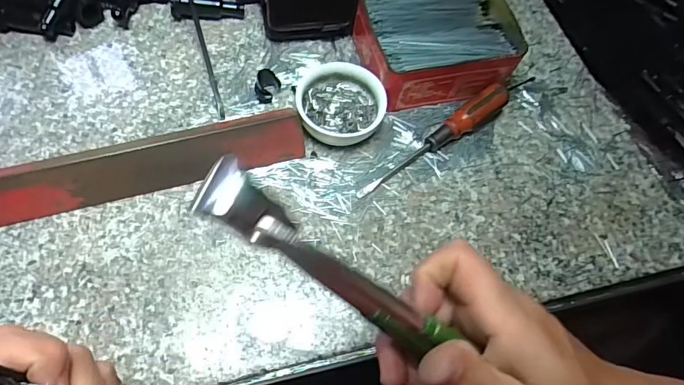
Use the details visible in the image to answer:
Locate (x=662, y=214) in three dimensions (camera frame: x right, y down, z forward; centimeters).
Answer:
(25.2, 1.8, 38.7)

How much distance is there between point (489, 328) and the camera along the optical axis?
198mm

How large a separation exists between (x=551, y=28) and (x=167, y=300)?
0.440 meters

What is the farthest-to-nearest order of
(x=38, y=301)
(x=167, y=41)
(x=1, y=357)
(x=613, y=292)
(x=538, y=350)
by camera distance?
(x=167, y=41) → (x=613, y=292) → (x=38, y=301) → (x=538, y=350) → (x=1, y=357)

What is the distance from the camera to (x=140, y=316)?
11.54 inches

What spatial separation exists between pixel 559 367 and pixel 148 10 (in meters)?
0.433

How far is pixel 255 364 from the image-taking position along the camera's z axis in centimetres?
29.0

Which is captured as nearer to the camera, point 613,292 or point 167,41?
point 613,292

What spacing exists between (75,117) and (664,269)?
47.8 cm

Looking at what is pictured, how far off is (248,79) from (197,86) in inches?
1.78

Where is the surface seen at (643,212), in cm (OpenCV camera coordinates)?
(23.8, 1.7, 38.7)

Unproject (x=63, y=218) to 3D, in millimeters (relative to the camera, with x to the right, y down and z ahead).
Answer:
(-209, 19, 317)

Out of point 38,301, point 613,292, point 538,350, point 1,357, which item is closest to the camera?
point 1,357

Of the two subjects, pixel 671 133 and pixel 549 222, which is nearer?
pixel 549 222

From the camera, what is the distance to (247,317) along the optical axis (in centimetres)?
30.4

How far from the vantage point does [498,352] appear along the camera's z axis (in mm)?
195

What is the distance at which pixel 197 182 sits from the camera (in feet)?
1.130

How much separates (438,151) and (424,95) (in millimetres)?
50

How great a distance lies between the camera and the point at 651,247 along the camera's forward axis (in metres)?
0.374

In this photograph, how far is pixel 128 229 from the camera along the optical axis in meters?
0.320

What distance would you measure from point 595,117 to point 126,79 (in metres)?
0.416

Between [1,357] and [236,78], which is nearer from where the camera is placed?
[1,357]

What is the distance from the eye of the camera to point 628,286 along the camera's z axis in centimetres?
36.5
